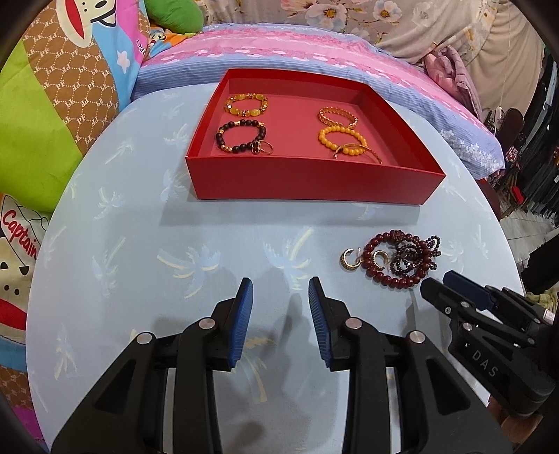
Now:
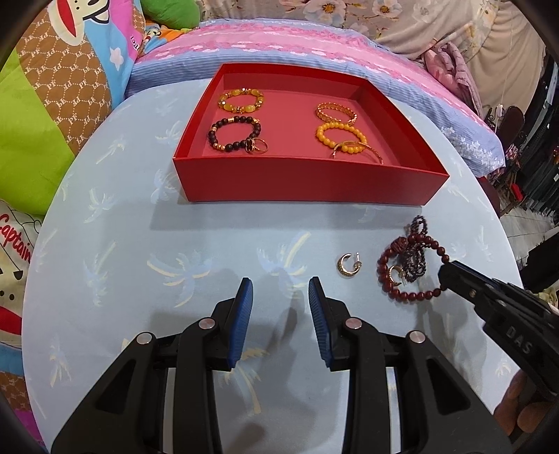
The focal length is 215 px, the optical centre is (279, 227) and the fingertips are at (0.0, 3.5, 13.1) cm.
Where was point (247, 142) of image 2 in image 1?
[253, 144]
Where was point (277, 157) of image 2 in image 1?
[282, 157]
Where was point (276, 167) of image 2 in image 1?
[281, 167]
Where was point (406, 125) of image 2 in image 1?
[404, 128]
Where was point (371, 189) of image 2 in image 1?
[371, 188]
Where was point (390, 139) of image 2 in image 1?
[389, 141]
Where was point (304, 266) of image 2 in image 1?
[308, 260]
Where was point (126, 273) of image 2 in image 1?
[136, 266]
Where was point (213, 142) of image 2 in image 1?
[221, 144]
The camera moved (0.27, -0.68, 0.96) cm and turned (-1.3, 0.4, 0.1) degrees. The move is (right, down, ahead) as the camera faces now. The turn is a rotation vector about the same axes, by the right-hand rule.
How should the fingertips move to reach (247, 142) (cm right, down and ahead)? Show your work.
In image 1: (253, 144)
Lens distortion: small
Without the rotation = (253, 144) rotated by (1.3, -0.4, -0.1) degrees = (251, 138)
Disparity in x = 251 - 247 = 4 px, too small to triangulate
Depth by eye ≈ 20.5 cm
Right of the camera ≈ -3.3 cm
Down from the camera ≈ -8.6 cm
Offset = (right, down, depth) - fingertips = (-3.3, -8.6, 20.5) - (0.0, 3.5, 13.1) = (-3.3, -12.1, 7.4) cm
Would closing now pinch that exact spot? no
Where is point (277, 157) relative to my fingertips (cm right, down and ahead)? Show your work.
In image 1: (282, 157)
Lens distortion: small
Without the rotation = (282, 157) rotated by (1.3, -0.4, -0.1) degrees = (280, 152)
Disparity in y = 152 - 157 = -5 px, too small to triangulate
Depth by eye ≈ 13.6 cm
Right of the camera = (x - centre x) · depth / focal length = (277 - 279) · 13.6 / 215 = -0.1 cm
Down from the camera = (y - centre y) · depth / focal length = (157 - 227) · 13.6 / 215 = -4.4 cm
Offset = (right, down, depth) - fingertips = (-0.1, -4.4, 13.6) - (0.0, 3.5, 13.1) = (-0.1, -7.9, 0.5) cm
Would closing now pinch that exact spot? no
